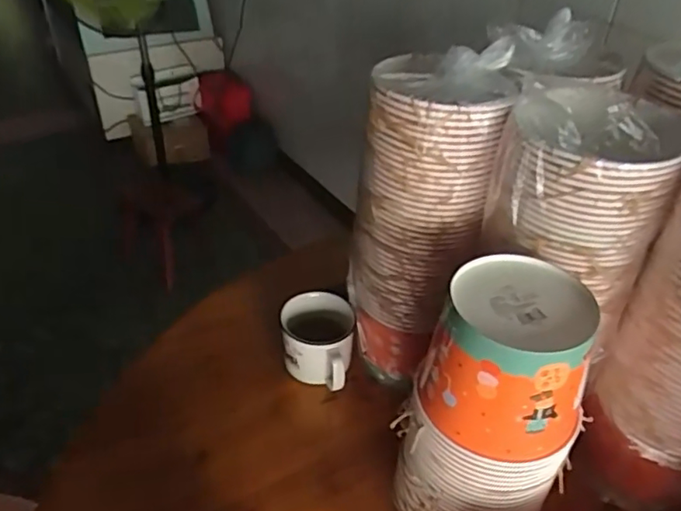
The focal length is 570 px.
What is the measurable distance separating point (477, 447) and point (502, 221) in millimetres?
221

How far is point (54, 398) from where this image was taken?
1.737 meters

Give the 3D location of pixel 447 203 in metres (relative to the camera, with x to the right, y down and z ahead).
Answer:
(0.117, -0.056, 0.624)

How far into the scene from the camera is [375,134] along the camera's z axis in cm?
62.0

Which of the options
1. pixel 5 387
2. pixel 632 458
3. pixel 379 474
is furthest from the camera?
pixel 5 387

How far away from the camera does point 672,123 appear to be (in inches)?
22.81

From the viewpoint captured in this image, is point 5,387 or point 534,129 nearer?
point 534,129

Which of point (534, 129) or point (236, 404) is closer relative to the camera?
point (534, 129)

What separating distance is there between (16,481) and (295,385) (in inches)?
47.94

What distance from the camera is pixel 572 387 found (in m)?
0.496

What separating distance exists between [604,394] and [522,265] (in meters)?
0.210

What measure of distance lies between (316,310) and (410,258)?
23.2cm

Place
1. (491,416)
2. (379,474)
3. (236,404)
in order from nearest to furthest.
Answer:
(491,416) → (379,474) → (236,404)

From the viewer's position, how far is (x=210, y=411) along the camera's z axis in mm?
826

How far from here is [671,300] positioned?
0.535 meters

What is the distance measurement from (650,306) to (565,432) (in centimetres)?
15.0

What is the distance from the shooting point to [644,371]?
1.908 feet

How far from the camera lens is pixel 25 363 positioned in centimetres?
180.0

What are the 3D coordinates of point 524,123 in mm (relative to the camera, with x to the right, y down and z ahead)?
(174, -125, 543)

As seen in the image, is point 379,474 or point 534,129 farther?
point 379,474

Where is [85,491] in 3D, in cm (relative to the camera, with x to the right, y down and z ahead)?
(-29.7, 27.4, 66.7)

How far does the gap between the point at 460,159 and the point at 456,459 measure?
0.982 feet

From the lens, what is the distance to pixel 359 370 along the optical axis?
2.769ft
